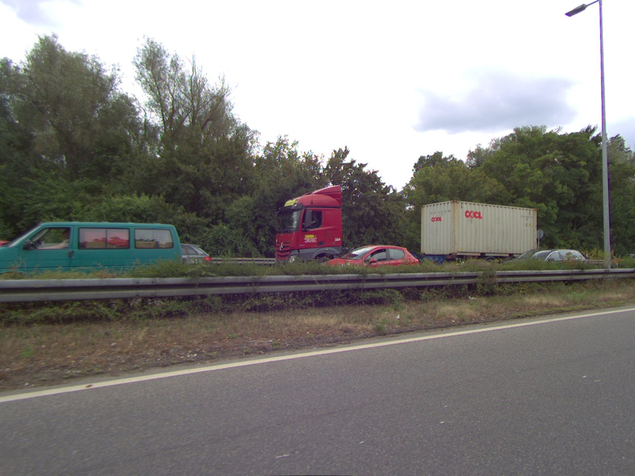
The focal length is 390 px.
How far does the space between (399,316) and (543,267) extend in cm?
728

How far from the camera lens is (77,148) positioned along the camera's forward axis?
34.2 m

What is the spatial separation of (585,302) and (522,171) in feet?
113

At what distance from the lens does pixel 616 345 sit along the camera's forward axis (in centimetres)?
581

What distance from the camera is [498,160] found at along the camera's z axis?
4234cm

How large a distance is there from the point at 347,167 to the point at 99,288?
24008mm

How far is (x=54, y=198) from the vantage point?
27.0 meters

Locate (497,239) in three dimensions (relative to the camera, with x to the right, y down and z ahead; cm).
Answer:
(941, 8, 2050)

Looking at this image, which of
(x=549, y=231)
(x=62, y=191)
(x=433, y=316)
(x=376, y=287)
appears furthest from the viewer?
(x=549, y=231)

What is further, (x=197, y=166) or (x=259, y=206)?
(x=197, y=166)

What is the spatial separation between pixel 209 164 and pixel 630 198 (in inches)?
1866

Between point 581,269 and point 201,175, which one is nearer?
point 581,269

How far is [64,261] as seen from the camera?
365 inches

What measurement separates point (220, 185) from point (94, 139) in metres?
11.0

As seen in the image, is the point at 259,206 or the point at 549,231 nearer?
the point at 259,206

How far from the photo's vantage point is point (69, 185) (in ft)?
91.4

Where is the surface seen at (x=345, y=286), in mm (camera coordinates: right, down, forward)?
(564, 959, 8001)

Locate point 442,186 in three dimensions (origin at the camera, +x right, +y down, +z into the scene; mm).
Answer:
(11251, -4485, 35416)

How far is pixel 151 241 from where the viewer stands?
33.7 feet

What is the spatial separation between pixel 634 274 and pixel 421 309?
37.9ft

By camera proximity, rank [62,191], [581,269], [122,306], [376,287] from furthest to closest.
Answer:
[62,191] → [581,269] → [376,287] → [122,306]

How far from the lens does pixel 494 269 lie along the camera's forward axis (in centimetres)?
1017

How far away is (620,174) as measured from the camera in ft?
145
